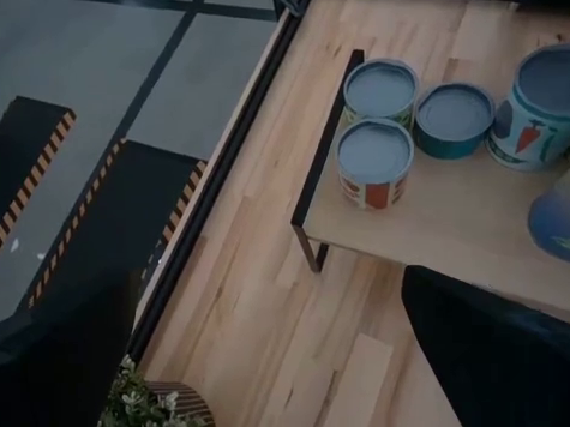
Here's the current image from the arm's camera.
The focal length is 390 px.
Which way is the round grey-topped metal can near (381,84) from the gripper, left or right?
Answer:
Right
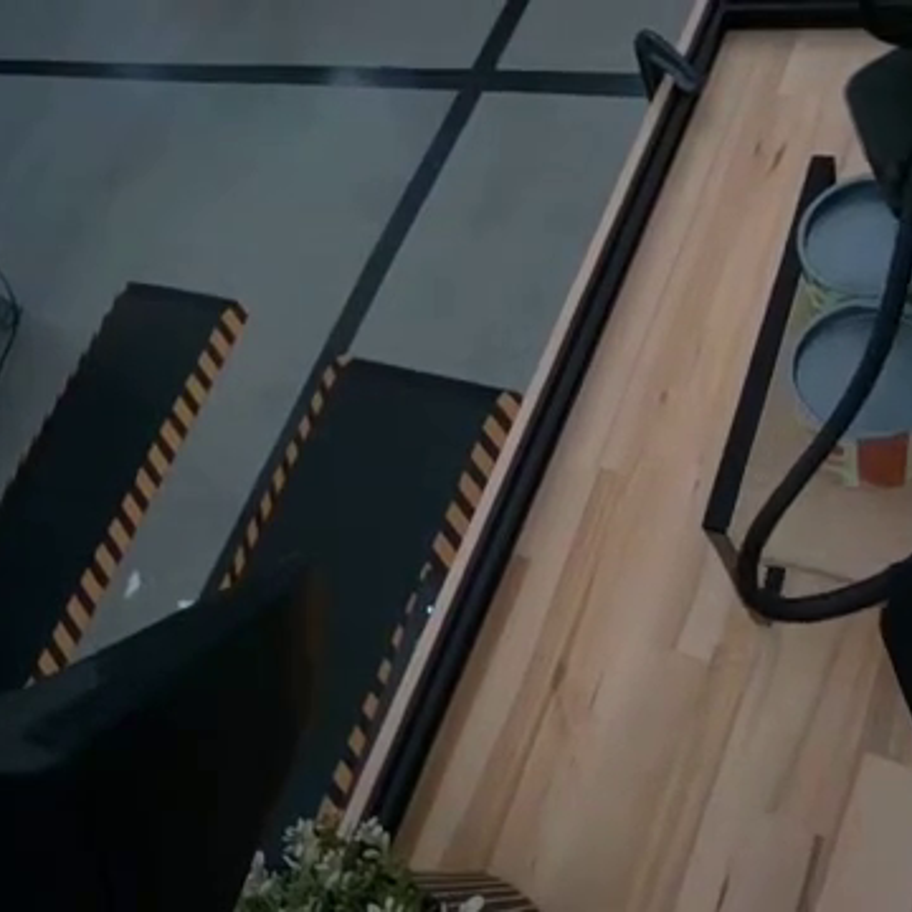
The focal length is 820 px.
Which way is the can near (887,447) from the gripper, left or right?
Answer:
Right
